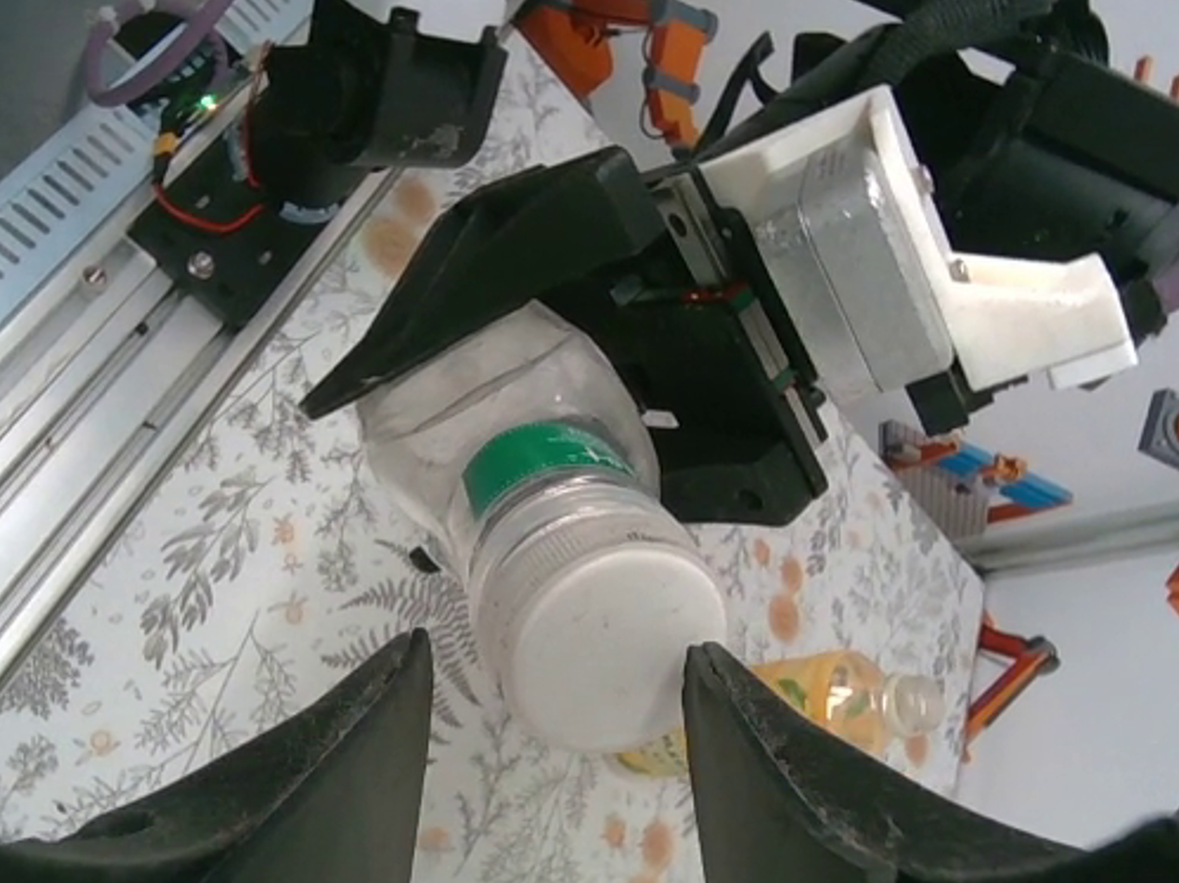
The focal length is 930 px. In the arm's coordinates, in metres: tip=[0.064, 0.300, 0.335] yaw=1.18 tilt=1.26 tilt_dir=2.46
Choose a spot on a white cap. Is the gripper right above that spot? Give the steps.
White cap: at (623, 628)
Where the gripper would land: (554, 660)
Offset right in the image ~ 0.003 m
Offset up in the image ~ 0.003 m
Image right, in the arm's axes = (cos(yaw), sin(yaw)) = (cos(1.18), sin(1.18)) = (0.381, 0.925)
Image up, in the arm's axes = (-sin(yaw), cos(yaw)) = (-0.925, 0.381)
Move = offset right * image right + offset up * image up = 0.003 * (0.381, 0.925) + 0.003 * (-0.925, 0.381) = (-0.002, 0.004) m
New position = tip + move = (0.064, 0.300) + (-0.002, 0.004) = (0.062, 0.304) m
Length of the move = sqrt((-0.002)**2 + 0.004**2) = 0.004 m
Lined up (within 0.02 m)? 0.004 < 0.02, so yes
